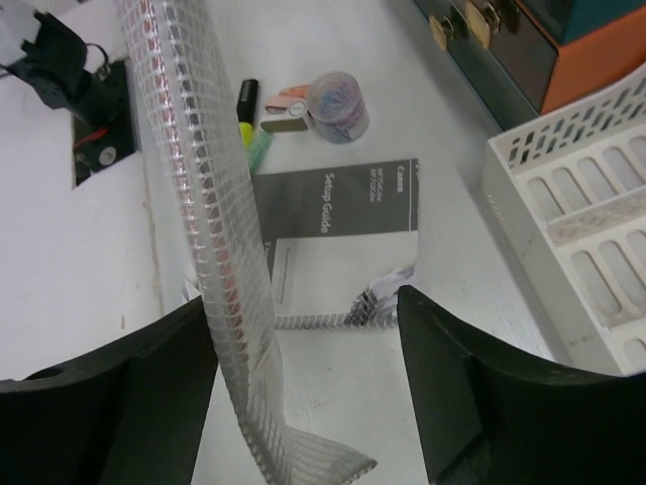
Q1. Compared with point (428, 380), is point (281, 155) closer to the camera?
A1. No.

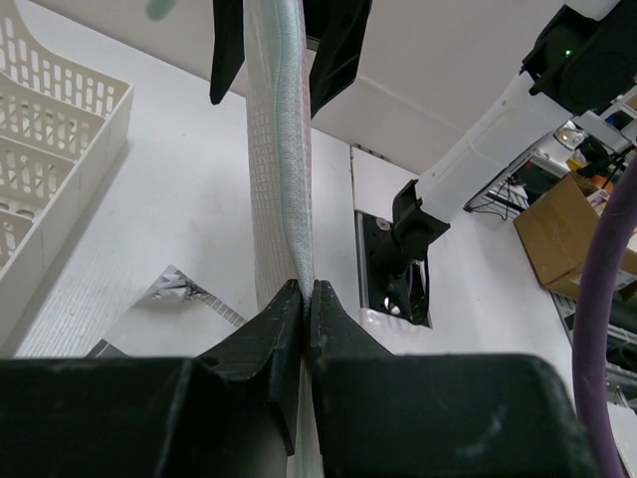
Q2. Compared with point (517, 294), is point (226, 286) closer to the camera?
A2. Yes.

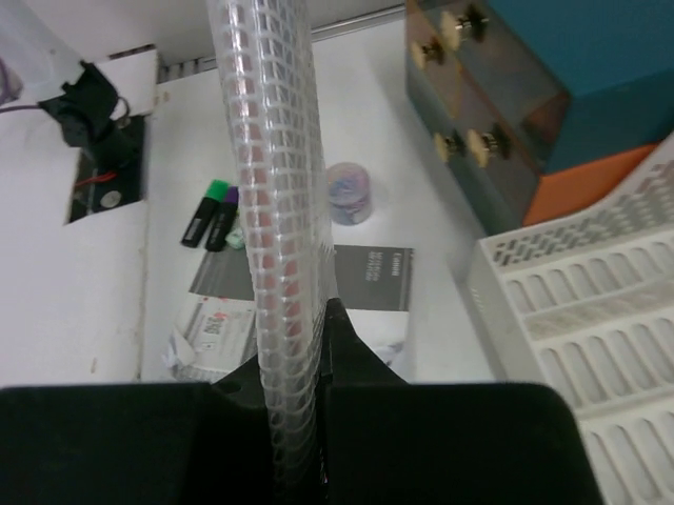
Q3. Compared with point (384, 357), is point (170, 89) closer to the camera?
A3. No.

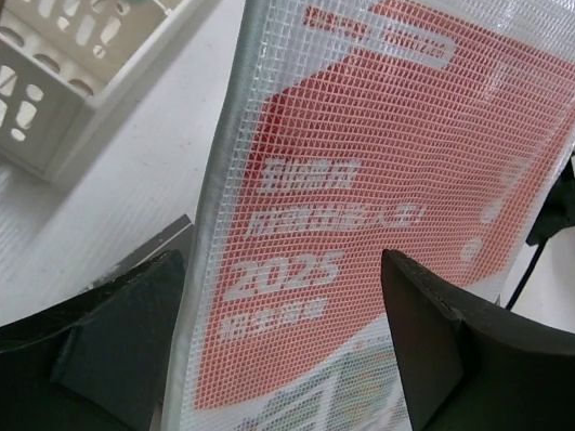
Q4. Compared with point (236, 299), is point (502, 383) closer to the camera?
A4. Yes.

